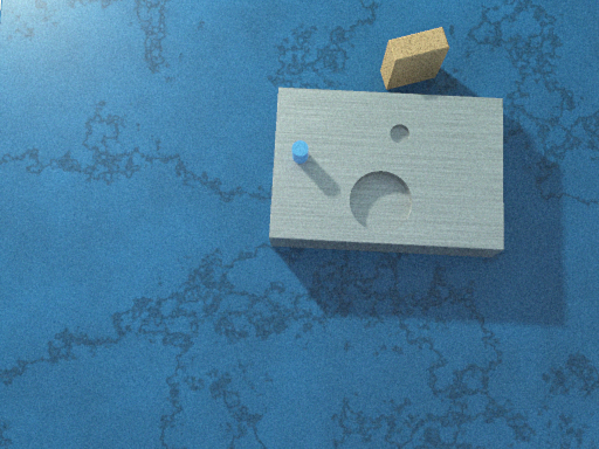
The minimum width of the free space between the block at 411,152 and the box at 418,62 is 0.7in.
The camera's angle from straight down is 11 deg.
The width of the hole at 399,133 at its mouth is 0.6in.
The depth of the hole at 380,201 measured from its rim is 0.4in.
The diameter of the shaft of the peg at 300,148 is 0.5in.
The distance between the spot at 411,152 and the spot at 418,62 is 2.7in.
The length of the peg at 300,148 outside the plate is 0.7in.
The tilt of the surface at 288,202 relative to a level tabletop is 0 deg.
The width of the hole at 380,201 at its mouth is 1.8in.
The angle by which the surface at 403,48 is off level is 0 deg.
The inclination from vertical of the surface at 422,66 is 0 deg.
